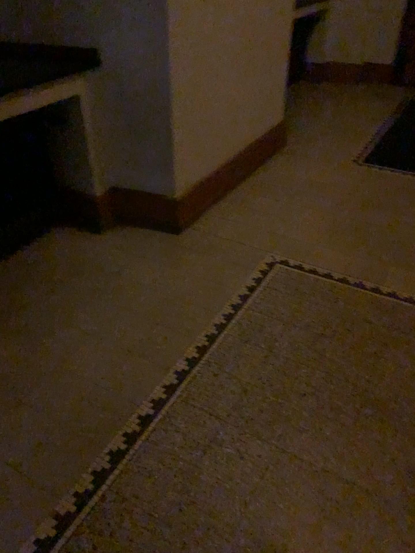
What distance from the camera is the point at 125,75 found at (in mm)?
2307

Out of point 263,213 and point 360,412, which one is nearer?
point 360,412

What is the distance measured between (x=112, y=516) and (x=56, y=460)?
28 centimetres

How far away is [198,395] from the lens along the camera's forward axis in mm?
1736

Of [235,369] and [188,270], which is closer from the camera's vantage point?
[235,369]

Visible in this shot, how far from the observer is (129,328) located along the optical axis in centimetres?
203

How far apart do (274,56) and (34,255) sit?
2202 mm

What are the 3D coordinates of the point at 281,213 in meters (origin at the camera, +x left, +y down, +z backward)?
(-0.47, -0.36, -2.90)

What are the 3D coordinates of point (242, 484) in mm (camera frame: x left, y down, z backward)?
(-113, 678, -1451)

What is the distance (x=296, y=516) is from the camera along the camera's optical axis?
137 cm

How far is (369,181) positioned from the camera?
3287 millimetres

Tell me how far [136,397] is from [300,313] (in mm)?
856

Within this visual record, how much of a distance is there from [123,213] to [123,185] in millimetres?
170

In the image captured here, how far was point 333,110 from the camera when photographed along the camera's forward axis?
4.73 m

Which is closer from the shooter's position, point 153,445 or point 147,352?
point 153,445

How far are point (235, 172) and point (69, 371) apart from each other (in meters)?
1.90

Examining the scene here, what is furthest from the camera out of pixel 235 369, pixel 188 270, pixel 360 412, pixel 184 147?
pixel 184 147

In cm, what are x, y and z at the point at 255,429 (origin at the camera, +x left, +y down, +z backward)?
(-17, 56, -161)

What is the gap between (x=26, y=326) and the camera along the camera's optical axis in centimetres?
204

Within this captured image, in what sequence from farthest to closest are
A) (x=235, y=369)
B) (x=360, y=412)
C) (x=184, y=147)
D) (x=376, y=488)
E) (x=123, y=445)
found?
(x=184, y=147), (x=235, y=369), (x=360, y=412), (x=123, y=445), (x=376, y=488)

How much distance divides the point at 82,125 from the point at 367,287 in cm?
168

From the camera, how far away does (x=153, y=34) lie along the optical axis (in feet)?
7.05

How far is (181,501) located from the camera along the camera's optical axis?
55.2 inches
